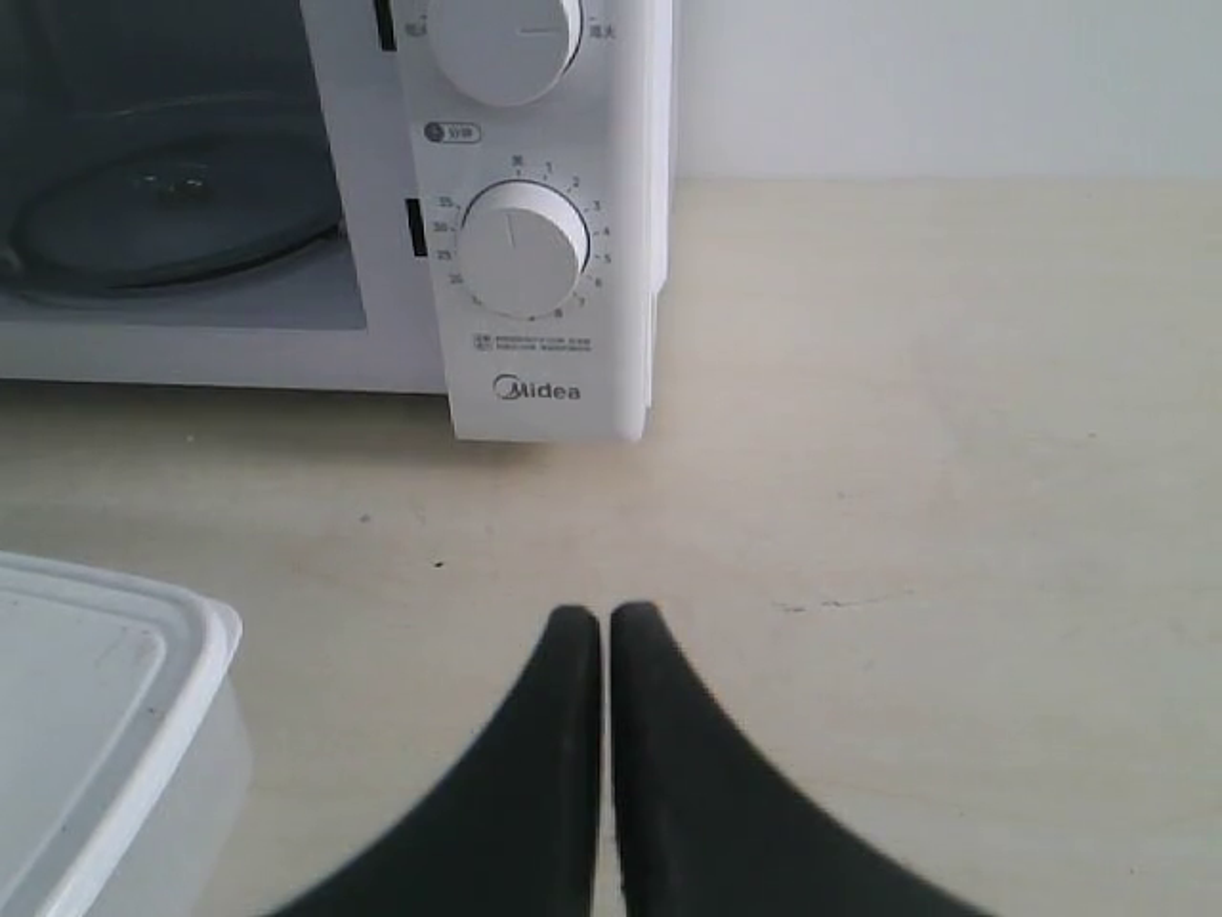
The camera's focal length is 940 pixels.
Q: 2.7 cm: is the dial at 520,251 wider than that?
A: yes
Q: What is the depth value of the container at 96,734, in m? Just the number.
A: 0.237
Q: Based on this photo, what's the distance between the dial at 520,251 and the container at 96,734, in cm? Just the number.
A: 18.6
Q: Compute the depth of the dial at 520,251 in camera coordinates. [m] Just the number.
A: 0.318
